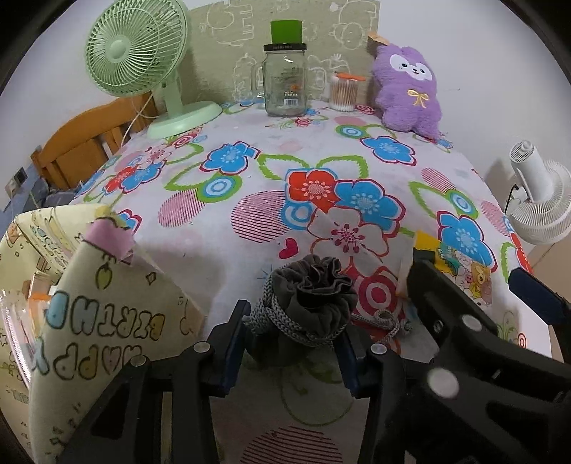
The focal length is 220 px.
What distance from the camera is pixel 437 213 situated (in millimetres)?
185

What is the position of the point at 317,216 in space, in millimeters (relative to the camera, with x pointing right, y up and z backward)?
(24, 28, -182)

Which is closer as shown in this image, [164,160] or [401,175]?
[401,175]

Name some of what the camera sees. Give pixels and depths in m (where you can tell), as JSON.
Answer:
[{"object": "green desk fan", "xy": [139, 50]}, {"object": "glass jar", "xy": [286, 82]}, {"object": "cotton-swab tub", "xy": [344, 91], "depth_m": 0.329}, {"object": "yellow pouch", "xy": [464, 257], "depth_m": 0.123}, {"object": "wooden chair", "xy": [82, 146]}, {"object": "grey drawstring pouch", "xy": [311, 303], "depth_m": 0.080}]

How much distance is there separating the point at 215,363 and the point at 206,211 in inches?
6.06

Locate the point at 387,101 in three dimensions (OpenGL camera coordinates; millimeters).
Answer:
(176, 263, -296)

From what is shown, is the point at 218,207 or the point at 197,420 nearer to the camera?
the point at 197,420

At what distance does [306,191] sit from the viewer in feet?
0.67

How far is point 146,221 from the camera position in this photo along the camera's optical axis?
0.19 m

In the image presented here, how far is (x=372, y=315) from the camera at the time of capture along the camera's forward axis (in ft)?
0.43

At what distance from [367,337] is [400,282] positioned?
0.07 meters

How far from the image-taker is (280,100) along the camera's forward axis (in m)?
0.31

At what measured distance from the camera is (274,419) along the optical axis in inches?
3.72

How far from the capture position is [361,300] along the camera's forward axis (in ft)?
0.45

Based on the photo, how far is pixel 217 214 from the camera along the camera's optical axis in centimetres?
19.0

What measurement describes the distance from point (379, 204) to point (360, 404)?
0.17 m

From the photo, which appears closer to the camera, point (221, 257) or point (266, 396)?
point (266, 396)

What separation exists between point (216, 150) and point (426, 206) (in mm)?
268
